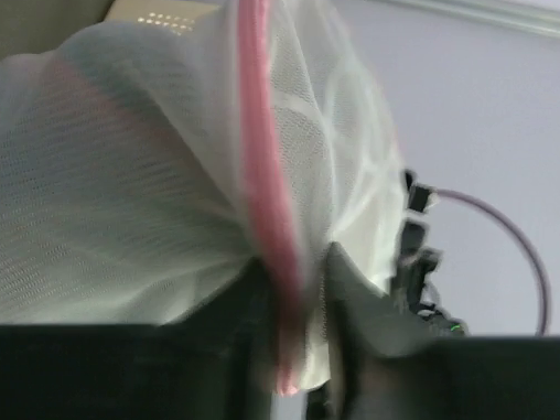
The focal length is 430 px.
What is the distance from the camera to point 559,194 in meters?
0.729

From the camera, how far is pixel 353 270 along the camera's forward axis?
0.369 ft

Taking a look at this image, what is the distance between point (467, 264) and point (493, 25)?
41.7 cm

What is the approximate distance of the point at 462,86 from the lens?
72.9 centimetres

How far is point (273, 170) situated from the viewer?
0.119 m

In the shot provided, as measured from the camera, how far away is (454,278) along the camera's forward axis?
0.755 meters

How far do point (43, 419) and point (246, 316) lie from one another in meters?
0.053

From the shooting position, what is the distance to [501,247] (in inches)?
29.29

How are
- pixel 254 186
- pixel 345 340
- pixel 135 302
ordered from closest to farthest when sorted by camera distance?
pixel 345 340
pixel 254 186
pixel 135 302

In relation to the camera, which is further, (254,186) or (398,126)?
(398,126)

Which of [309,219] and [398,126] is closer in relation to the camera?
[309,219]

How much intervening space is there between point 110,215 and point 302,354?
0.234 feet

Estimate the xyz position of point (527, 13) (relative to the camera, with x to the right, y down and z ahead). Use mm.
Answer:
(419, -332, 695)

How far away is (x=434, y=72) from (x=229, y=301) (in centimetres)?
74.5

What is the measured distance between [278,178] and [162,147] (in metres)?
0.036

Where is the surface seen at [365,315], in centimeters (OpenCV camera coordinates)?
(1.6, 2.0, 8.2)

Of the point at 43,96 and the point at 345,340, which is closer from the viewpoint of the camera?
the point at 345,340

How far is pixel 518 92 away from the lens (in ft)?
2.359

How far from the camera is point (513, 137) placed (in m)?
0.727

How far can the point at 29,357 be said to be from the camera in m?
0.034

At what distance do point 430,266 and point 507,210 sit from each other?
51.6cm

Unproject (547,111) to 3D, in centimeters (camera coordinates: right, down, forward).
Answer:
(46.4, -17.0, 71.7)

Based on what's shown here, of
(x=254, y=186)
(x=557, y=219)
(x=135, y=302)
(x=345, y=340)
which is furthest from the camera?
(x=557, y=219)
